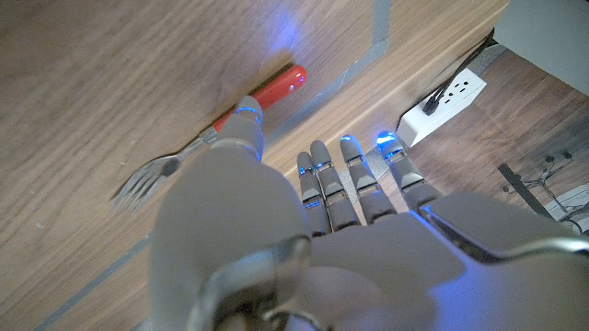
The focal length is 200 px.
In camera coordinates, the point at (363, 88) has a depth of 0.253 meters.
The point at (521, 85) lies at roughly 0.435 meters from the camera.
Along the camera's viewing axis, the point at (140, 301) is 0.416 meters out.
